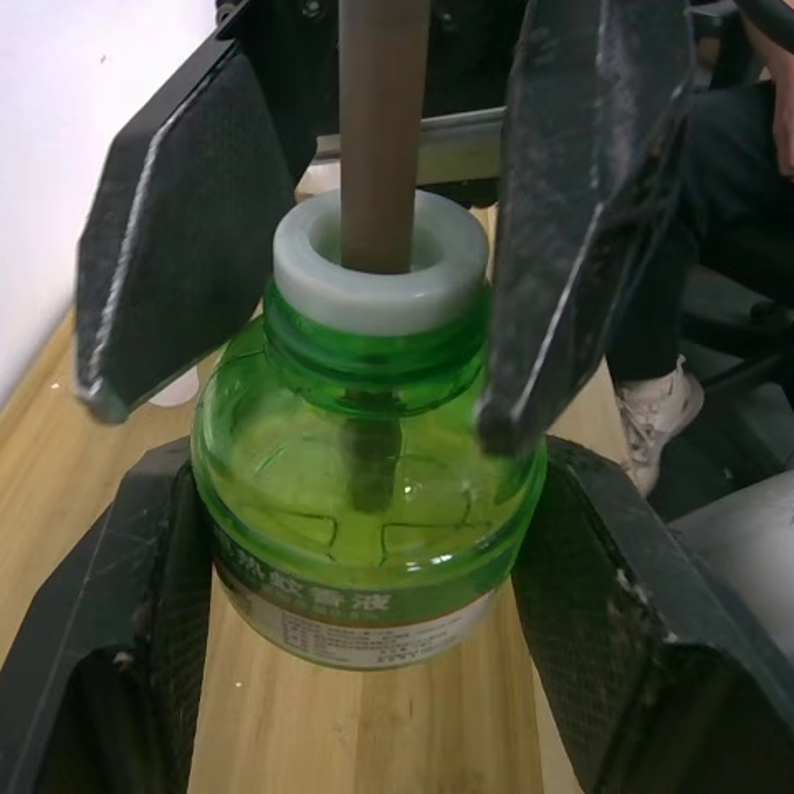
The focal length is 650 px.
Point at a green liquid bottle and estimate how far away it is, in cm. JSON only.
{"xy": [371, 528], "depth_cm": 6.6}
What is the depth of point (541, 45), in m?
0.065
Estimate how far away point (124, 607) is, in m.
0.061
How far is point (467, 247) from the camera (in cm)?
6.4
